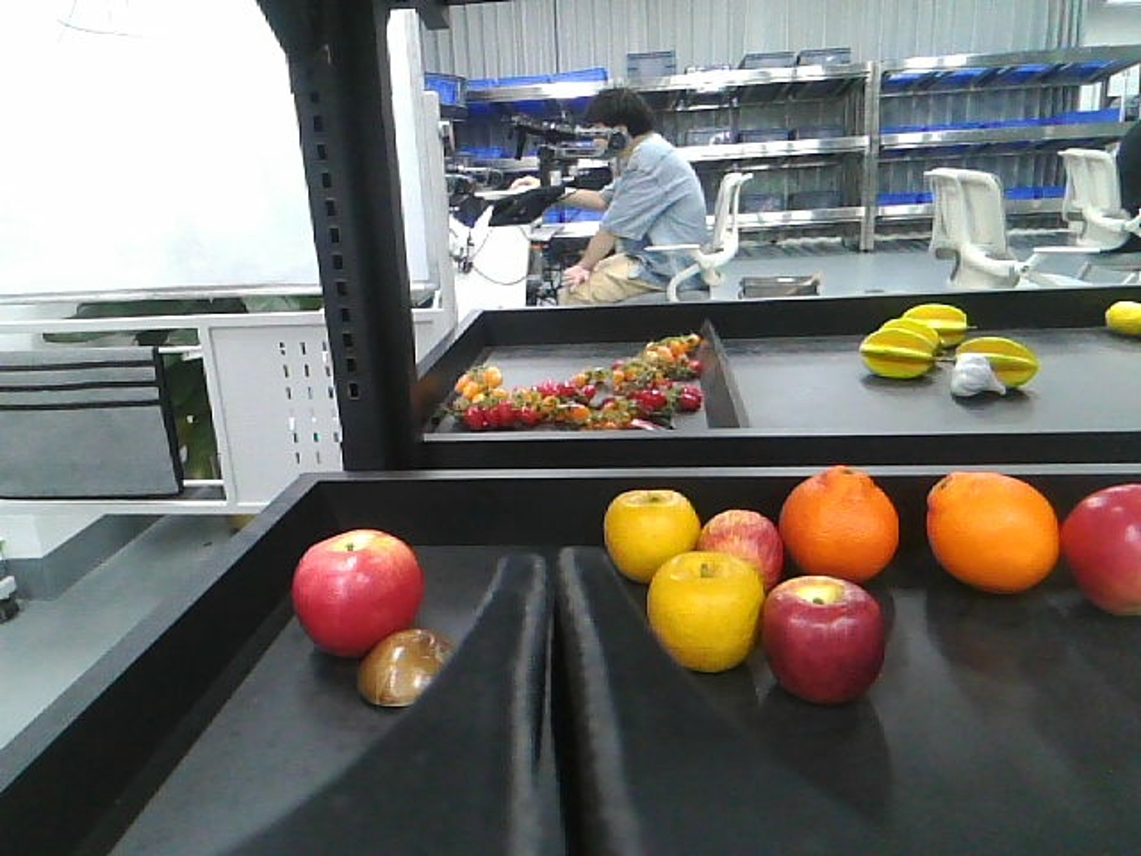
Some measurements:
- Scanning the image column by column from right to left, which do you reach first, the yellow apple at (706, 596) or the red apple at (359, 580)?
- the yellow apple
- Camera's view: is rightward or leftward the way to push the red apple at (359, 580) so it ends up touching the yellow apple at (706, 596)?
- rightward
